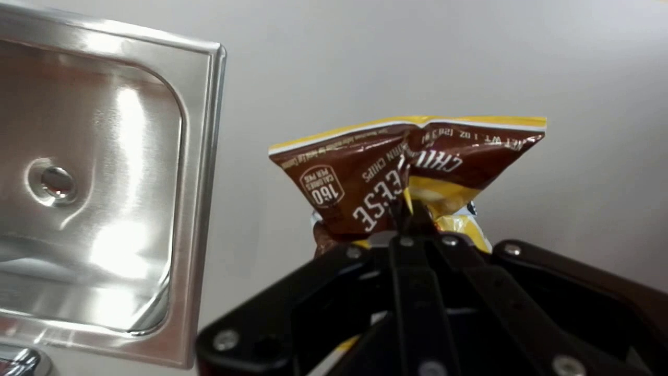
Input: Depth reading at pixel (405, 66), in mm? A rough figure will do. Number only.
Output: 342
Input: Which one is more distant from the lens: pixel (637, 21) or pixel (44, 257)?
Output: pixel (44, 257)
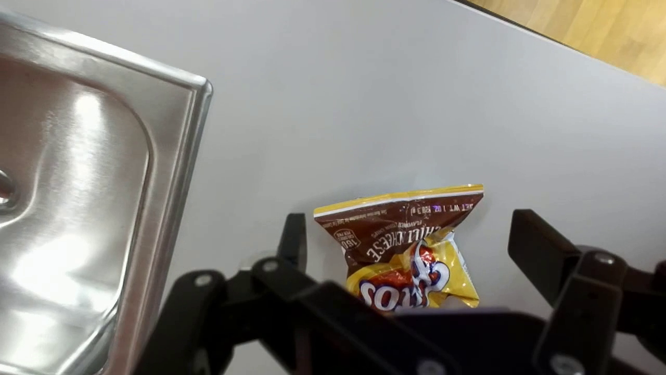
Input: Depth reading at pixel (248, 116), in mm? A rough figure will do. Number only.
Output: 293
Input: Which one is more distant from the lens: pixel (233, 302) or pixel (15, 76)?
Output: pixel (15, 76)
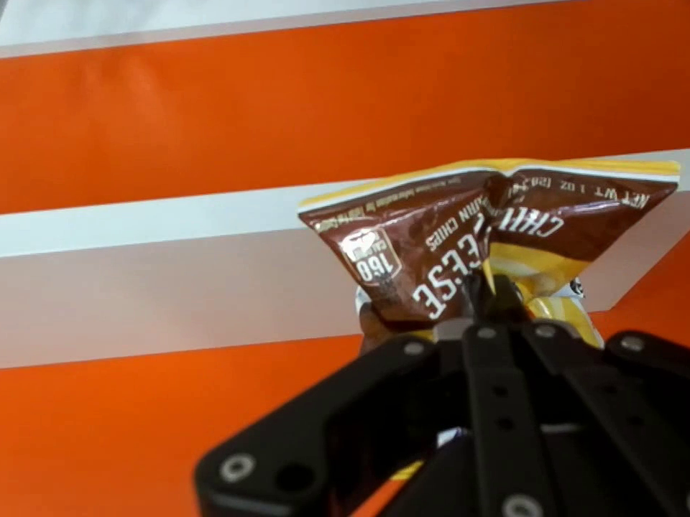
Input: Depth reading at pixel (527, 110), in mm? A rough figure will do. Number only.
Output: 555
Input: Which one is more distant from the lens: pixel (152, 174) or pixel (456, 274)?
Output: pixel (152, 174)
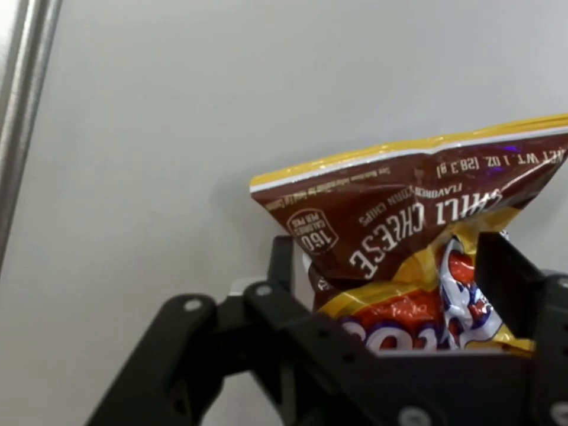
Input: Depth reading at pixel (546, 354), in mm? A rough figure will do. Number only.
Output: 81
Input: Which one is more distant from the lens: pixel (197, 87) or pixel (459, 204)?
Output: pixel (197, 87)
